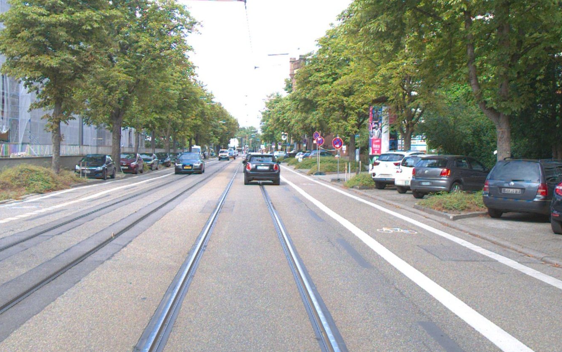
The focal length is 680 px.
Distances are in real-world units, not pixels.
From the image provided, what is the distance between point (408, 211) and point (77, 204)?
9679 mm

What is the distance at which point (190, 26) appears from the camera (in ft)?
142

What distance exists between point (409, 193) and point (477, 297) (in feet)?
62.2

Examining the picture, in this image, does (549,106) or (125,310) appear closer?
(125,310)

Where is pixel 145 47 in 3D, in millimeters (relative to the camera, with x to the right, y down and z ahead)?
(-8192, -7418, 40732)

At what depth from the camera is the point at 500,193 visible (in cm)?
1634

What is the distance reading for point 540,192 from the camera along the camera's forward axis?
15.8 meters

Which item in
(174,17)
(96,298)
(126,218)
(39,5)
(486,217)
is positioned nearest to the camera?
(96,298)

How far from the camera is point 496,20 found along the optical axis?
20100 mm

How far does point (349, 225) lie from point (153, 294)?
7706 mm

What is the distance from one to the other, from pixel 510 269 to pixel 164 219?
26.5ft

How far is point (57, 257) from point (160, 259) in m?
1.49

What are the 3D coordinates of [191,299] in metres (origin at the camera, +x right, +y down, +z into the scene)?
(-0.92, 1.21, 7.00)

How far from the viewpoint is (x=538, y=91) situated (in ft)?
80.4

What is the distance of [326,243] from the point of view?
1165cm

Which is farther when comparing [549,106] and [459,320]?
[549,106]

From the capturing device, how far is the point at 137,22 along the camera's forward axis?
1689 inches

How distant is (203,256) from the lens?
32.7 ft

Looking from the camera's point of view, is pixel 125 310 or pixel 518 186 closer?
pixel 125 310

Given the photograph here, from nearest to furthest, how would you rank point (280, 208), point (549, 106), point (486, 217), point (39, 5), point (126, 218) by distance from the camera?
point (126, 218) → point (486, 217) → point (280, 208) → point (549, 106) → point (39, 5)

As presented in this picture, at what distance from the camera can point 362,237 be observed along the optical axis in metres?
12.5

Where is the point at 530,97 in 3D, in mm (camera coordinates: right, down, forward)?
(8925, -2670, 24436)

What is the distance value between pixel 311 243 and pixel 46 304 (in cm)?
567
